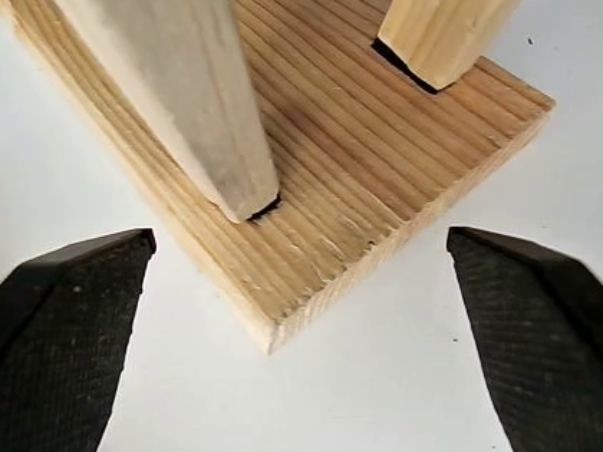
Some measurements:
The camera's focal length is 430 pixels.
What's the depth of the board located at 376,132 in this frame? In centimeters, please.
16.4 centimeters.

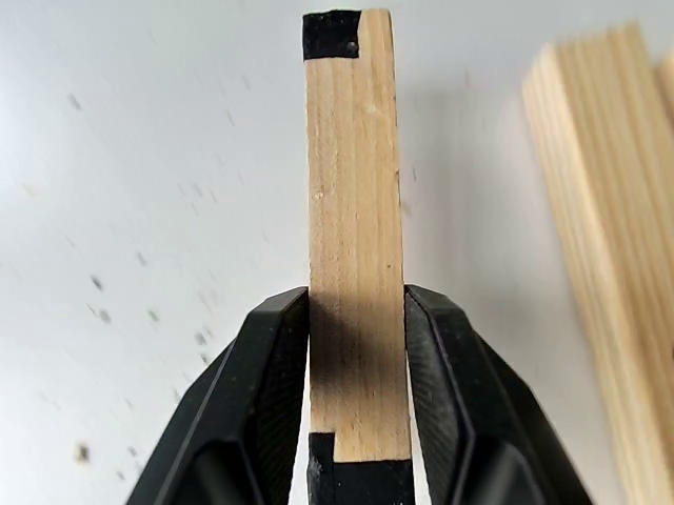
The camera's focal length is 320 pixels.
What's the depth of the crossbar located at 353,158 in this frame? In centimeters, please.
9.7 centimeters.

